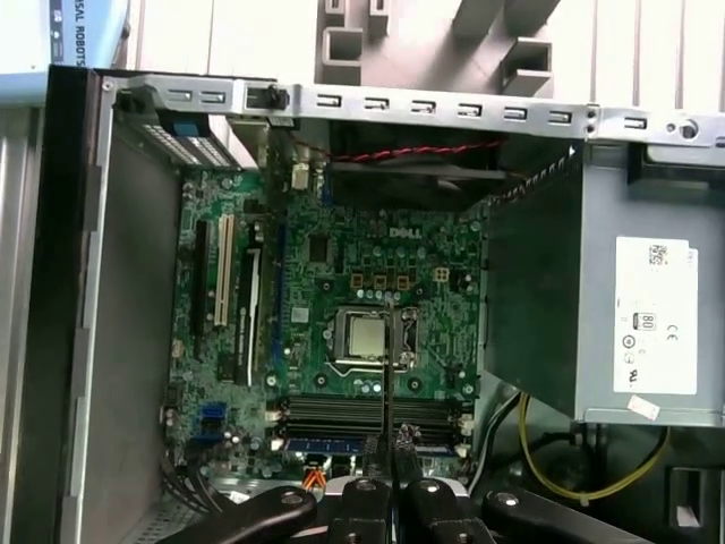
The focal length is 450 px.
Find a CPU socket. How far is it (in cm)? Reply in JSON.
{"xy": [358, 339], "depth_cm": 35.5}
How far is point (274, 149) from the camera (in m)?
0.302
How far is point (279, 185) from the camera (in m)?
0.326
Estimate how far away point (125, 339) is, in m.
0.287
